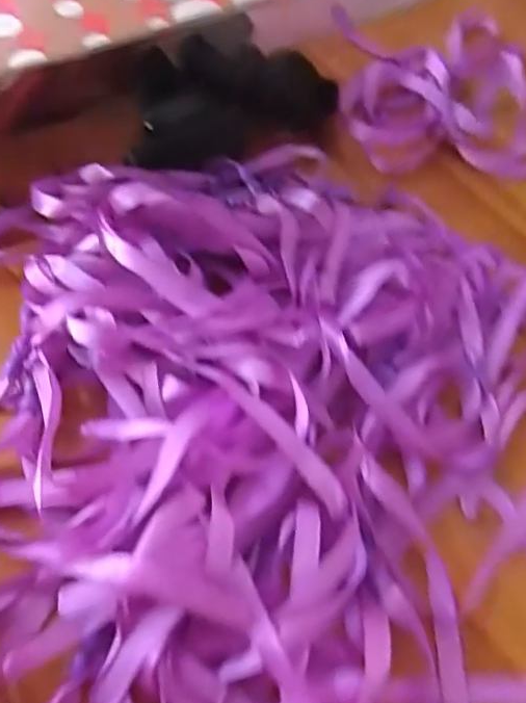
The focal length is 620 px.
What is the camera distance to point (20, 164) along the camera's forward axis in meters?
0.384

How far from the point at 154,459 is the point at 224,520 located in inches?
1.43

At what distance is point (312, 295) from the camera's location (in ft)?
0.996

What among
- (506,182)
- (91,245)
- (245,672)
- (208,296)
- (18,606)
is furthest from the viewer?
(506,182)

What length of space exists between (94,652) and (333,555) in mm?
96

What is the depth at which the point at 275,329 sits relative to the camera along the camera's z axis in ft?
0.926

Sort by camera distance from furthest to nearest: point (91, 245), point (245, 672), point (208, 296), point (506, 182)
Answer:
point (506, 182) → point (91, 245) → point (208, 296) → point (245, 672)

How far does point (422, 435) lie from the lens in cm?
28.3

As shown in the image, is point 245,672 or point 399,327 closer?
point 245,672

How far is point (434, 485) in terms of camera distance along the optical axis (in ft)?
0.915

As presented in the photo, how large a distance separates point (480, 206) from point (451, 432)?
18.8cm

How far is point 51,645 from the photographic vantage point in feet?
0.729

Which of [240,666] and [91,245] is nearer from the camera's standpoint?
[240,666]

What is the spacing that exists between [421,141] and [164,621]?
32.9 cm

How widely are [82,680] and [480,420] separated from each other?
0.666 ft

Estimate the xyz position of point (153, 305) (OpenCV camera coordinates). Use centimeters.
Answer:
(-5.0, -2.1, 28.6)

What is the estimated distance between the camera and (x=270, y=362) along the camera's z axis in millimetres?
268

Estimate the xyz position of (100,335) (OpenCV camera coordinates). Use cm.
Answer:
(-7.0, -0.7, 26.7)

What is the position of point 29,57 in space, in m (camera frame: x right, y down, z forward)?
(-0.102, -0.128, 0.278)

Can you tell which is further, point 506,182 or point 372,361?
point 506,182

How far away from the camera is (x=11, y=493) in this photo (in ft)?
0.859

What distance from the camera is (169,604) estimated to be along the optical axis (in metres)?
0.217
